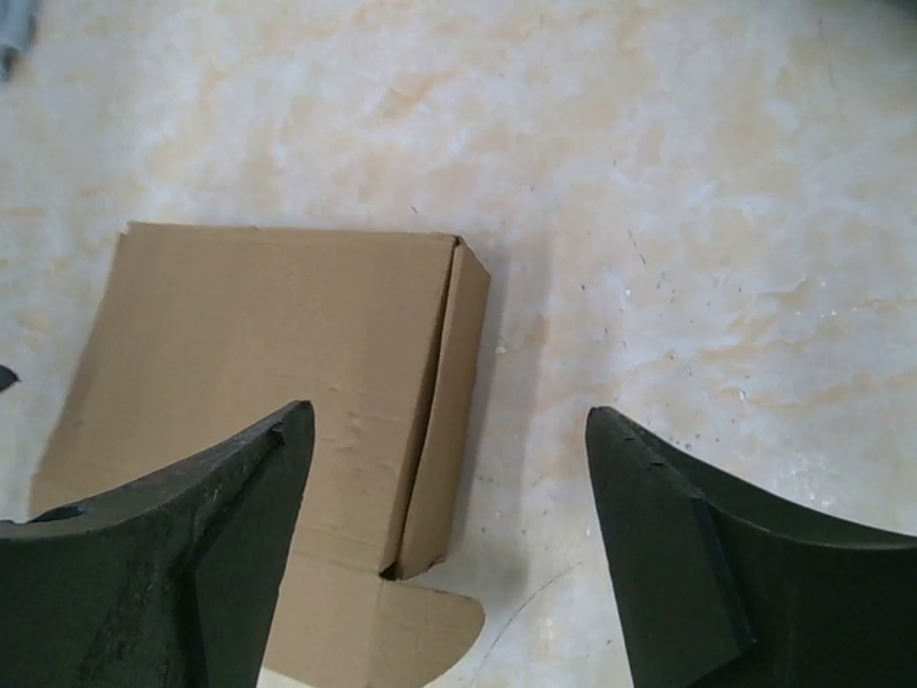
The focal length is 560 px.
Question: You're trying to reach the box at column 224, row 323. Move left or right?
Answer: left

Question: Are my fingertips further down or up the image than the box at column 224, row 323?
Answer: down

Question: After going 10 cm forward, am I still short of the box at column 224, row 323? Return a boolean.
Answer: true

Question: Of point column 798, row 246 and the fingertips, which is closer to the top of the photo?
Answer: point column 798, row 246

